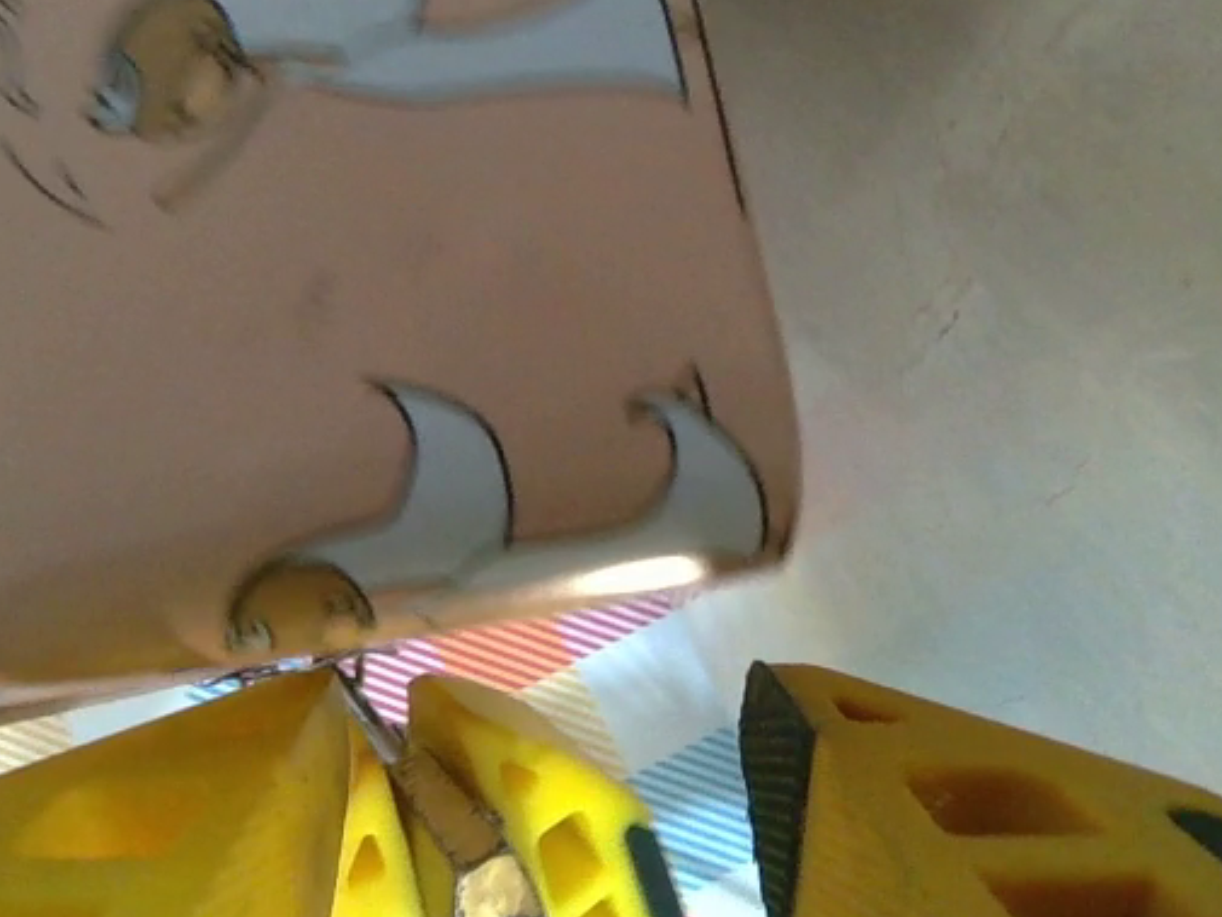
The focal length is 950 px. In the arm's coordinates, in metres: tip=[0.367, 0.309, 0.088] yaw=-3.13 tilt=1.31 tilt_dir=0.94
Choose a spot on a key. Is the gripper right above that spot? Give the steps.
Key: at (465, 874)
Where the gripper would land: (1194, 405)
Offset right in the picture ≈ 0.017 m, after correcting for the viewing angle (in raw pixels, the point is left of the landing spot)
Offset up in the picture ≈ -0.031 m
Picture right, in the arm's axes = (cos(yaw), sin(yaw)) = (cos(-3.13), sin(-3.13)) = (-1.000, -0.012)
Picture up, in the arm's axes = (-sin(yaw), cos(yaw)) = (0.012, -1.000)
Move = offset right × picture right + offset up × picture up = 0.017 × (-1.000, -0.012) + (-0.031) × (0.012, -1.000) = (-0.017, 0.031) m
Goal = tip + move = (0.367, 0.309) + (-0.017, 0.031) = (0.350, 0.340) m
Length of the move = √((-0.017)² + 0.031²) = 0.035 m
Lined up (within 0.02 m)? 0.035 ≥ 0.02, so no
